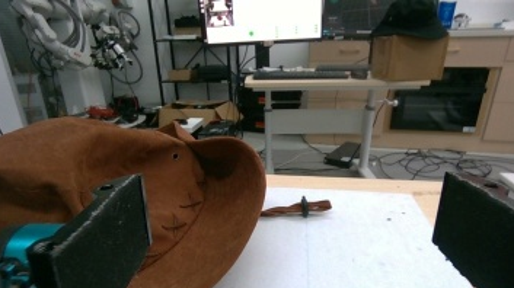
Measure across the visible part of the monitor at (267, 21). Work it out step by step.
True size ~ 59.1 cm
Opposite edges: (206, 21), (321, 21)
Size in the image = 321 - 206 = 115 px
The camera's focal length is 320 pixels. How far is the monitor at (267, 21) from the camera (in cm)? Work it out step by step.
Distance = focal length * true size / size in the image = 320 * 59.1 / 115 = 164.5 cm
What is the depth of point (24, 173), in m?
0.217
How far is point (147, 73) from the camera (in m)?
3.327
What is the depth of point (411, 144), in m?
2.583
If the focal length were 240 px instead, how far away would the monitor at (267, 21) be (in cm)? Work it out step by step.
Distance = focal length * true size / size in the image = 240 * 59.1 / 115 = 123.3 cm
